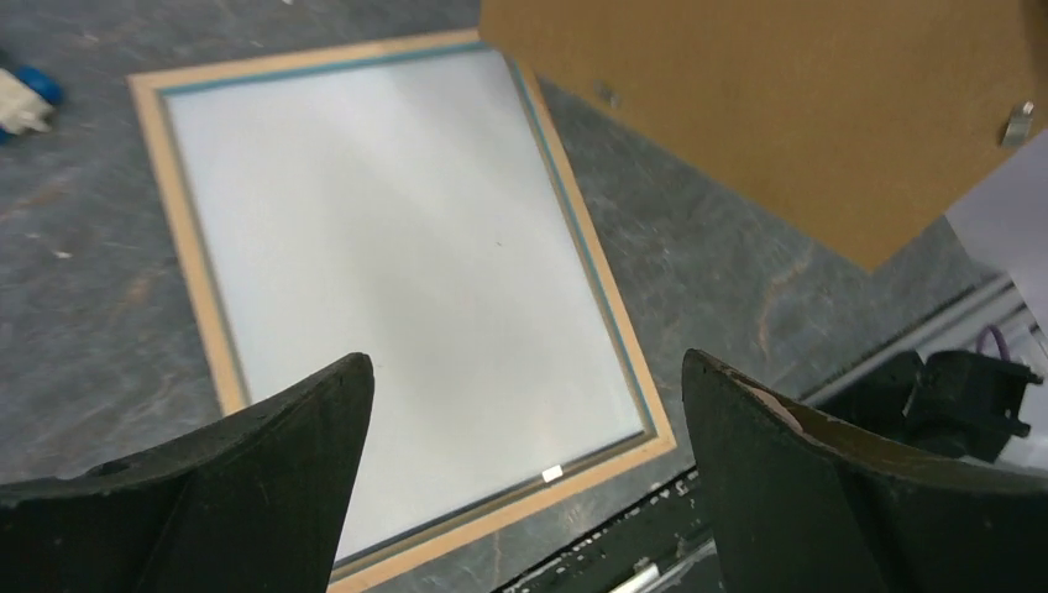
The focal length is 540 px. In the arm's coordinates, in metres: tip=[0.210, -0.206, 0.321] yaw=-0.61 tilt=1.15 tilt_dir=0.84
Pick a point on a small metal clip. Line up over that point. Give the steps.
Small metal clip: pixel (1020, 122)
Going straight down, the gripper lands at: (431, 412)
Gap right in the picture ≈ 0.232 m
Gap up in the picture ≈ 0.117 m
Picture right, in the arm's axes = (cos(yaw), sin(yaw)) = (cos(-0.61), sin(-0.61)) = (0.820, -0.573)
Picture up, in the arm's axes = (-sin(yaw), cos(yaw)) = (0.573, 0.820)
Move = gap right × picture right + gap up × picture up = 0.232 × (0.820, -0.573) + 0.117 × (0.573, 0.820) = (0.257, -0.037) m
Goal = tip + move = (0.210, -0.206) + (0.257, -0.037) = (0.467, -0.243) m
Length of the move = √(0.257² + (-0.037)²) = 0.260 m
Lined up to begin with (within 0.02 m)? 0.260 ≥ 0.02, so no
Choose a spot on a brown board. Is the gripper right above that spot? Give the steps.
Brown board: pixel (834, 101)
Going straight down, the gripper lands at: (431, 412)
Gap right in the picture ≈ 0.183 m
Gap up in the picture ≈ 0.152 m
Picture right, in the arm's axes = (cos(yaw), sin(yaw)) = (cos(-0.61), sin(-0.61)) = (0.820, -0.573)
Picture up, in the arm's axes = (-sin(yaw), cos(yaw)) = (0.573, 0.820)
Move = gap right × picture right + gap up × picture up = 0.183 × (0.820, -0.573) + 0.152 × (0.573, 0.820) = (0.237, 0.020) m
Goal = tip + move = (0.210, -0.206) + (0.237, 0.020) = (0.447, -0.186) m
Length of the move = √(0.237² + 0.020²) = 0.238 m
Lined up (within 0.02 m)? 0.238 ≥ 0.02, so no
